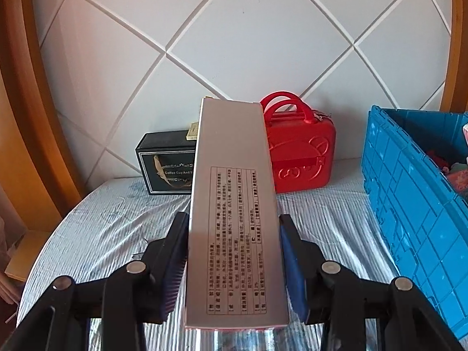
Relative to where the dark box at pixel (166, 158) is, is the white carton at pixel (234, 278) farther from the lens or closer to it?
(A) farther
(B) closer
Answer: B
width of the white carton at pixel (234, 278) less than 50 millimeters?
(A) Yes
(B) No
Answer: A
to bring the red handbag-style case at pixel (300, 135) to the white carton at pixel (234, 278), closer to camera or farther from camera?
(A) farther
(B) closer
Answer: B
